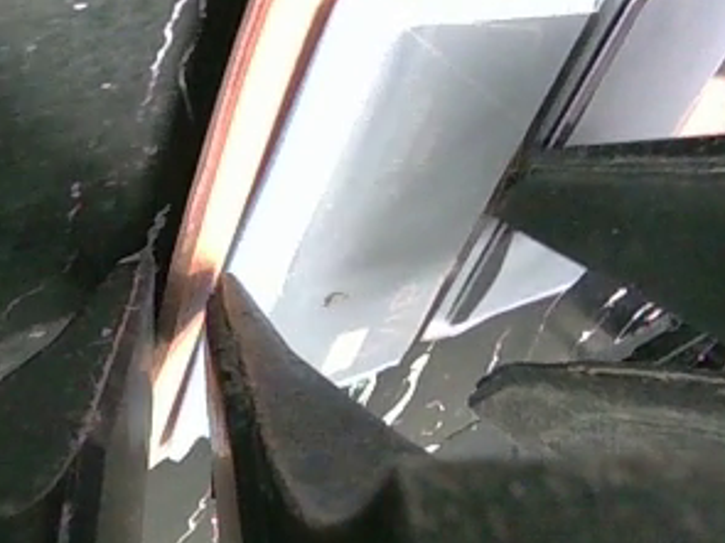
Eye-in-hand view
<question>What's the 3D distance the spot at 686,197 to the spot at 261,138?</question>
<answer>8.6 centimeters</answer>
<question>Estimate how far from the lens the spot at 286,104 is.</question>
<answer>13.1 centimeters</answer>
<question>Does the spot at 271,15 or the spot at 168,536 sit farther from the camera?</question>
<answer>The spot at 168,536</answer>
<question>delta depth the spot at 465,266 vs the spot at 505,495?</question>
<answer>17.2 centimeters</answer>
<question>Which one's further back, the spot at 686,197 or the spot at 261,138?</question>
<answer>The spot at 686,197</answer>
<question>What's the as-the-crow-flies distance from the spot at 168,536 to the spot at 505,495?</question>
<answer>20.8 centimeters</answer>
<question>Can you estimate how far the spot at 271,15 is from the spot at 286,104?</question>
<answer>1.6 centimeters</answer>
